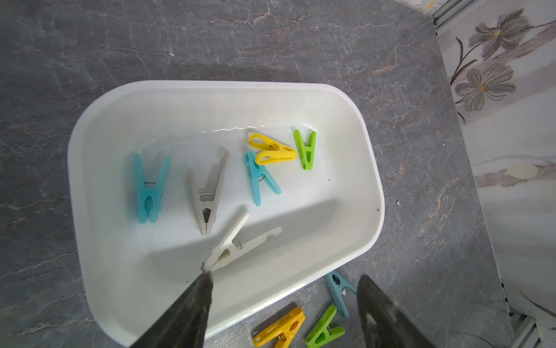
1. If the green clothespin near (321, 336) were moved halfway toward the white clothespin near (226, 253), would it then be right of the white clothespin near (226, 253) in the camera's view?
Yes
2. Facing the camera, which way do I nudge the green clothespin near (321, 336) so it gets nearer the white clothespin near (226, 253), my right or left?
Right
